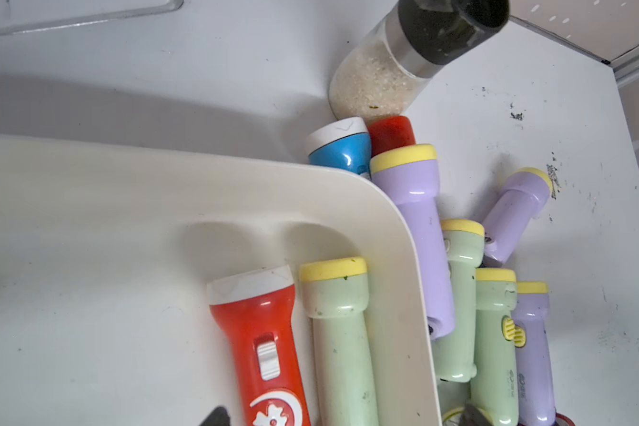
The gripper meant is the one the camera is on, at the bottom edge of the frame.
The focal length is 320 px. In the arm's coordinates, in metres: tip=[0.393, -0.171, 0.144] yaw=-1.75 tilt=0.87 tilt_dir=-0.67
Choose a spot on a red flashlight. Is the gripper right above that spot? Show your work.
Red flashlight: pixel (250, 299)
Spot straight below the gripper: (260, 380)
Offset right in the picture ≈ -0.011 m
Offset up in the picture ≈ 0.038 m
Picture right, in the arm's axes = (cos(yaw), sin(yaw)) = (cos(-1.75), sin(-1.75)) = (-0.178, -0.984)
Picture up, in the arm's axes = (-sin(yaw), cos(yaw)) = (0.984, -0.178)
Move = offset right × picture right + offset up × picture up = -0.011 × (-0.178, -0.984) + 0.038 × (0.984, -0.178) = (0.039, 0.004) m
Goal = tip + move = (0.393, -0.171) + (0.039, 0.004) = (0.432, -0.167) m
Length of the move = √(0.039² + 0.004²) = 0.039 m
Lined up (within 0.02 m)? 0.039 ≥ 0.02, so no
